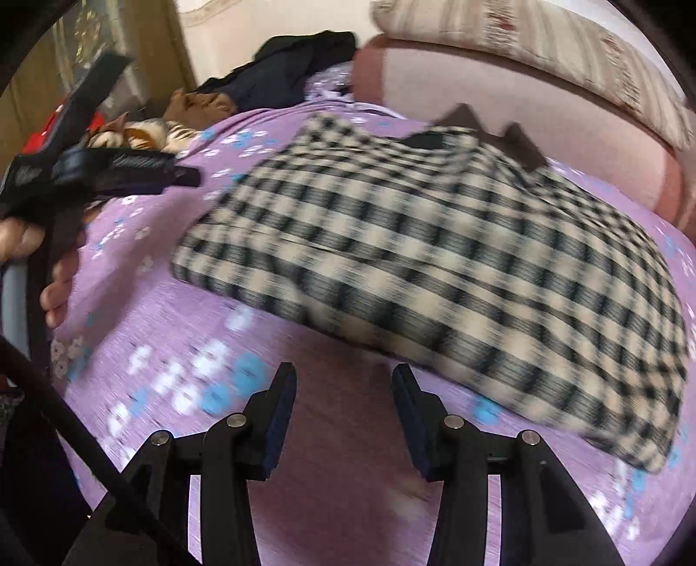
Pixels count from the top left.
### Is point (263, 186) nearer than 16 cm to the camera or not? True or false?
False

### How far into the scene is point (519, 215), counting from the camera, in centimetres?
About 15 cm.

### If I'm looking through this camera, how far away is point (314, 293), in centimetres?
Somewhere near 15 cm.

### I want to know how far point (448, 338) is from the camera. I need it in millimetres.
Roughly 118 mm.

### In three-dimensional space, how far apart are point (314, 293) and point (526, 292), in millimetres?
Looks like 125 mm.

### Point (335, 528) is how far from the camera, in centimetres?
Its depth is about 9 cm.

